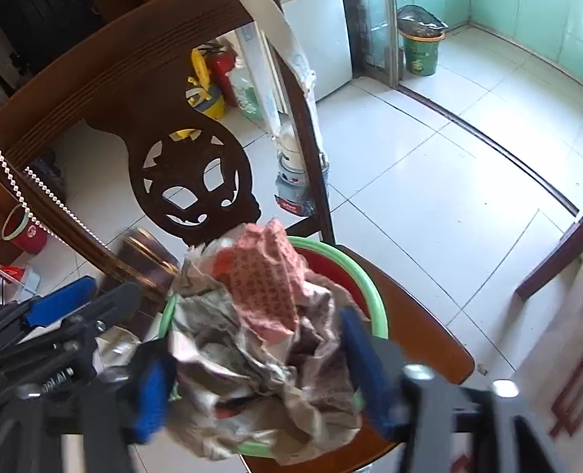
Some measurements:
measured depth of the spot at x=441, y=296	92.7cm.
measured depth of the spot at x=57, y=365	8.5cm.
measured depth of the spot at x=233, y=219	48.4cm.
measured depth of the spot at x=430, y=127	131.7cm.
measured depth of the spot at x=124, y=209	143.4cm.
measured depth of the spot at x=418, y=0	143.9cm.
